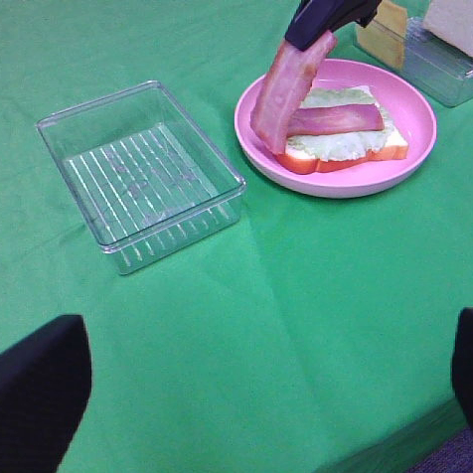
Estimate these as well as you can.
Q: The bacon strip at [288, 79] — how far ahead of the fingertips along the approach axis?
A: About 34.9 centimetres
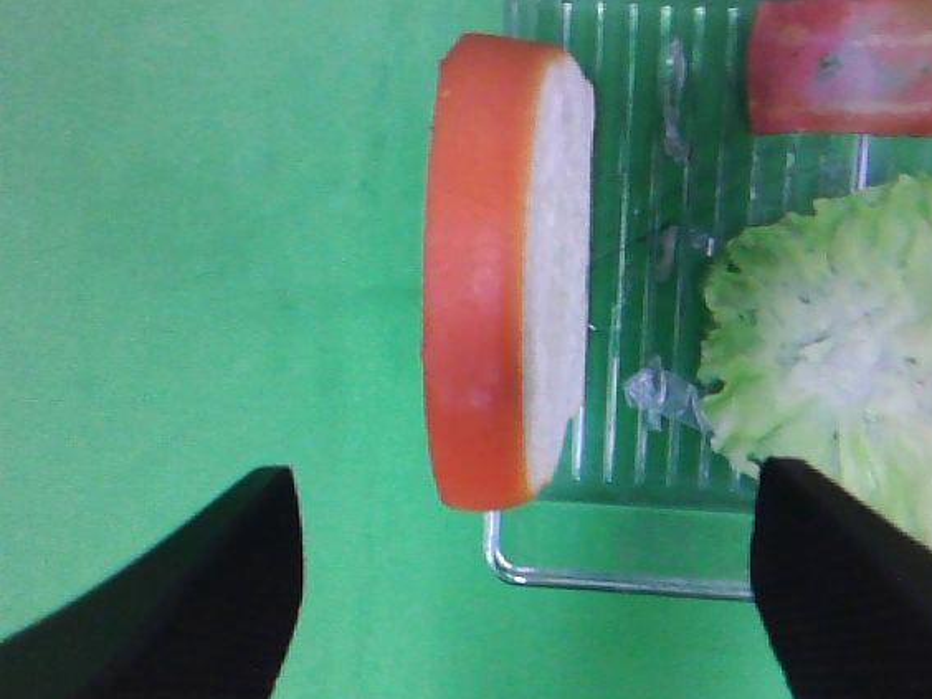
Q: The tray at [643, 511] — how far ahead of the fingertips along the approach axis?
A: About 14.1 centimetres
